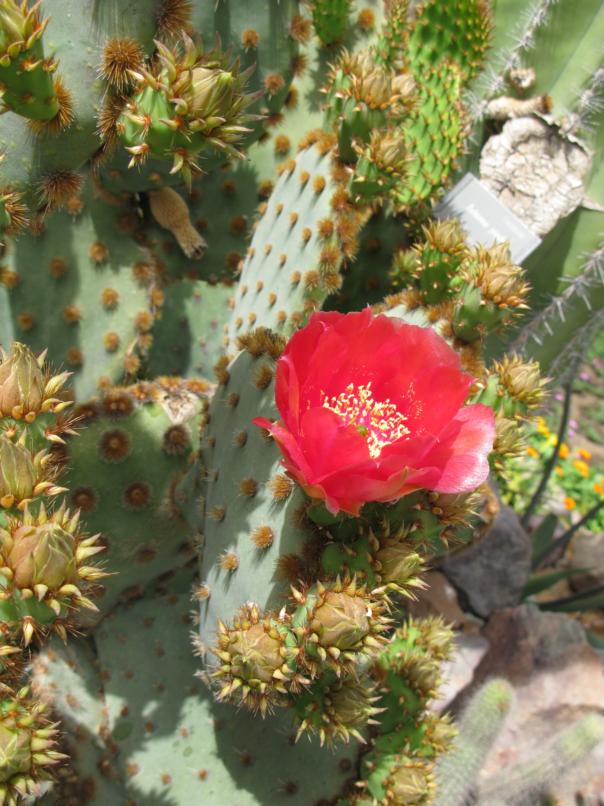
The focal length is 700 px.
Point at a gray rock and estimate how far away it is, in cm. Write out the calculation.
Location: (493, 567)
Endpoints: (469, 608), (519, 521)
Span in the image = sqrt((519 - 469)^2 + (608 - 521)^2) = 100 px
True span ≈ 8.2 cm
Distance from the camera = focal length * true span / span in the image = 700 * 8.2 / 100 = 57.4 cm
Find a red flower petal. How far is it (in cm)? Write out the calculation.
Location: (395, 380)
Endpoints: (279, 372), (486, 455)
Span in the image = sqrt((486 - 279)^2 + (455 - 372)^2) = 223 px
True span ≈ 7.2 cm
Distance from the camera = focal length * true span / span in the image = 700 * 7.2 / 223 = 22.6 cm
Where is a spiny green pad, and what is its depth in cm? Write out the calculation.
Location: (239, 499)
Endpoints: (213, 642), (244, 351)
Span in the image = sqrt((244 - 213)^2 + (642 - 351)^2) = 293 px
True span ≈ 12.2 cm
Distance from the camera = focal length * true span / span in the image = 700 * 12.2 / 293 = 29.1 cm
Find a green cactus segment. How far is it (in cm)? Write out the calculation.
Location: (133, 486)
Endpoints: (130, 596), (134, 389)
Span in the image = sqrt((134 - 130)^2 + (596 - 389)^2) = 207 px
True span ≈ 10.6 cm
Distance from the camera = focal length * true span / span in the image = 700 * 10.6 / 207 = 35.8 cm
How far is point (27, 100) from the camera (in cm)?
23.6
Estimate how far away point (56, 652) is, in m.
0.369
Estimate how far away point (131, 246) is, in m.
0.417
